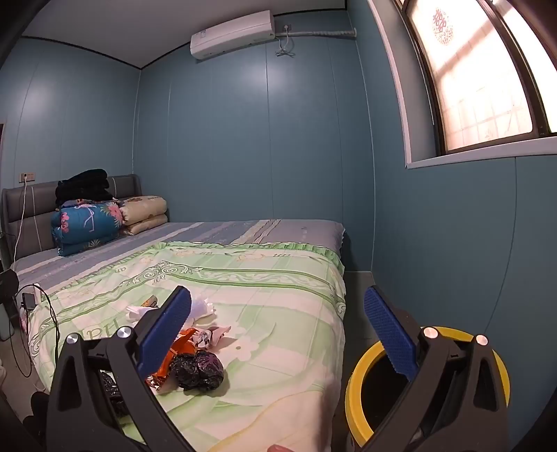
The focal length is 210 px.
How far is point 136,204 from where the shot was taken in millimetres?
1679

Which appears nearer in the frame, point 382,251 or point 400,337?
point 400,337

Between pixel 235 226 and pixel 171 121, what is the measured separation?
1.45 metres

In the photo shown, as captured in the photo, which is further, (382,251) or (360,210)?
(360,210)

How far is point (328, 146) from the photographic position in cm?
162.3

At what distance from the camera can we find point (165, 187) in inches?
83.36

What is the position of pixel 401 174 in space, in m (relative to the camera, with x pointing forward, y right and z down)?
(0.903, 0.598, -0.251)

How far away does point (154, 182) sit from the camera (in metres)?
2.16

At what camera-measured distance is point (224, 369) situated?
281 millimetres

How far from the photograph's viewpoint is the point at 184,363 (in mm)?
238

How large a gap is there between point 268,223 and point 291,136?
2.472 ft

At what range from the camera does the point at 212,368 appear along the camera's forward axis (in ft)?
0.81

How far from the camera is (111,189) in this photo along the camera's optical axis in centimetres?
183.0

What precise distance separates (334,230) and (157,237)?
1.33m

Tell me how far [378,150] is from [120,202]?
216.2 centimetres

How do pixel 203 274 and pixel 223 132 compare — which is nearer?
pixel 203 274

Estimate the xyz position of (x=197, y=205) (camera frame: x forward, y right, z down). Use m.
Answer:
(2.046, -0.814, -0.210)
